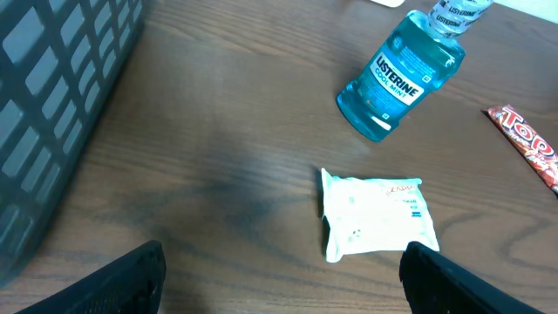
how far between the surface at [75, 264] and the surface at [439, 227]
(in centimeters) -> 34.7
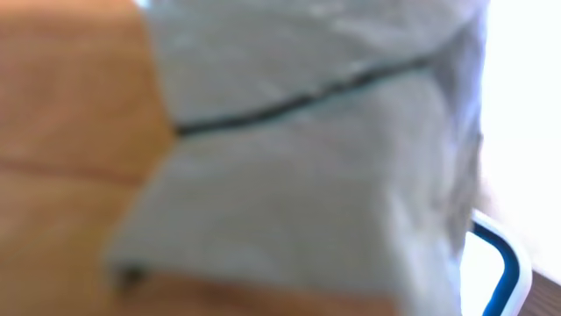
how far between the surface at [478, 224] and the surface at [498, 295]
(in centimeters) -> 3.4
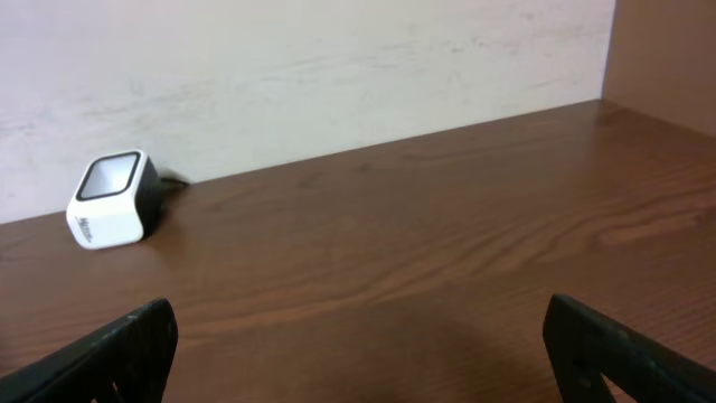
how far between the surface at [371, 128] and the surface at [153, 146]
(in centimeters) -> 34.6
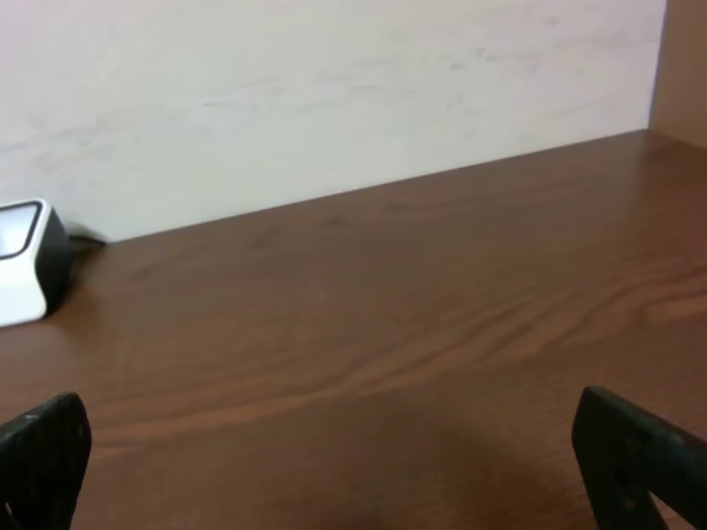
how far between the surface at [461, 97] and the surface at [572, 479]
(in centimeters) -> 46.3
